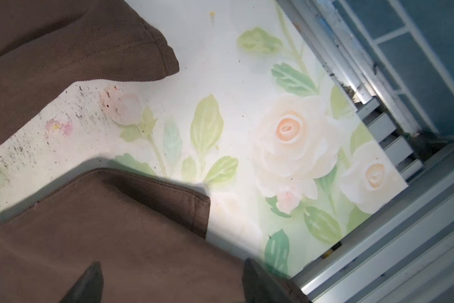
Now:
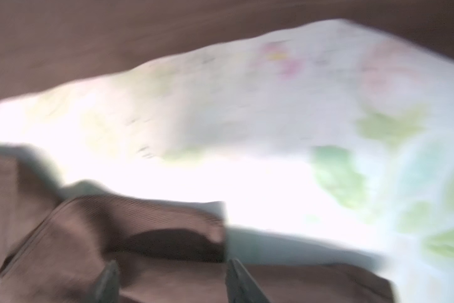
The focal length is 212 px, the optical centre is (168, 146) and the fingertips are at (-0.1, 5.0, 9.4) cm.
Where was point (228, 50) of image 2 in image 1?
[29, 136]
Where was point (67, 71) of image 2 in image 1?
out of view
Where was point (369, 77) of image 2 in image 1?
[109, 109]
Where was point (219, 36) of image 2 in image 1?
[13, 126]
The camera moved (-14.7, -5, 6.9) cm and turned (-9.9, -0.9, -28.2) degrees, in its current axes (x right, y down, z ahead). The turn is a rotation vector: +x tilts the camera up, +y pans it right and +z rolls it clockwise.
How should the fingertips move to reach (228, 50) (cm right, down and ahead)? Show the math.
Same point in image 1: (29, 136)
Lens distortion: small
Without the rotation = (29, 136) rotated by (9.9, 0.9, 28.2) degrees = (58, 33)
Shift in x = 58 - 228 = -170 px
Pixels from centre = 58 - 168 = -110 px
Depth = (focal length * move right - pixels from centre * move ahead) / shift = (212 * (-14.7) - (-110) * 6.9) / (-170) = (-3116.4 - (-759)) / (-170) = -2357.4 / (-170) = 13.9 cm
Right of the camera ≈ 3.9 cm
Down from the camera ≈ -5.9 cm
Offset = (right, down, depth) - fingertips = (3.9, -5.9, 13.9) - (-0.1, 5.0, 9.4) = (4.0, -10.9, 4.5) cm
Is that point where the fingertips would close? no
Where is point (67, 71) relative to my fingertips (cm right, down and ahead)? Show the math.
Same point in image 1: out of view, so can't triangulate
Depth by eye ≈ 15.1 cm
Right of the camera ≈ -7.3 cm
Down from the camera ≈ -5.0 cm
Offset = (right, down, depth) - fingertips = (-7.3, -5.0, 15.1) - (-0.1, 5.0, 9.4) = (-7.2, -10.0, 5.7) cm
Is that point where the fingertips would close? no
